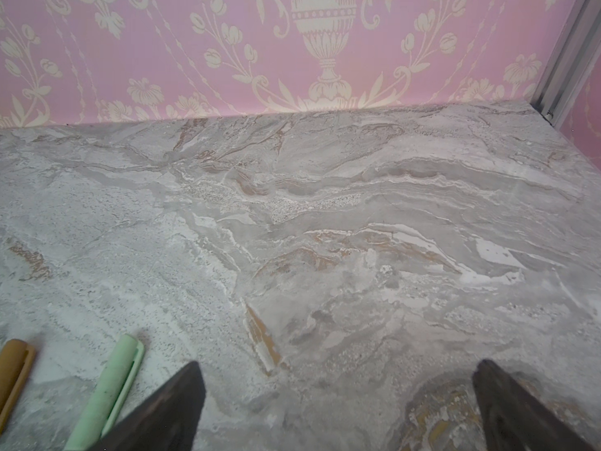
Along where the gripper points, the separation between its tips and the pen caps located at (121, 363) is 51 mm.
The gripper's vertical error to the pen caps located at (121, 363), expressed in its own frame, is 61 mm down.
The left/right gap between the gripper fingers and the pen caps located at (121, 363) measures 133 mm to the left.
